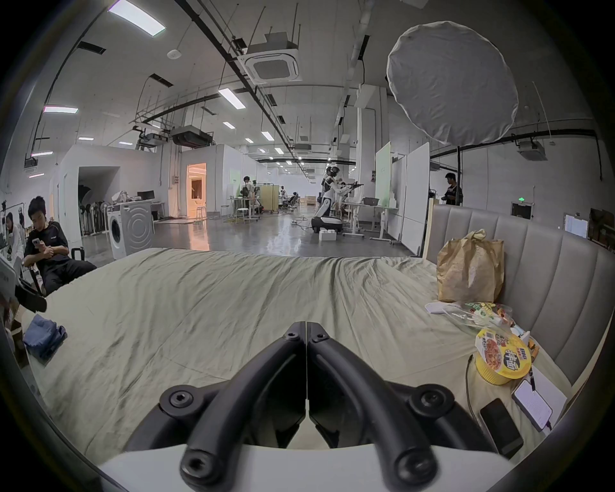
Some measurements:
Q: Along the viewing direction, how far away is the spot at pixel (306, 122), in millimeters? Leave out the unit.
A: 6440
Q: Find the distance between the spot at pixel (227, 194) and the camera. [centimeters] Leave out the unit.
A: 653.6
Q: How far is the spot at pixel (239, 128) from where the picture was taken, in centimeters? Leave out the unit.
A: 615.1
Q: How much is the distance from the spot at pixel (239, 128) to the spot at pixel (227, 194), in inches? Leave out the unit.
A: 111.9
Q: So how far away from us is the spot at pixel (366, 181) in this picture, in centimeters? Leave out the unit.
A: 536.5
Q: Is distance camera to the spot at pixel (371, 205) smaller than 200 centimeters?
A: No.
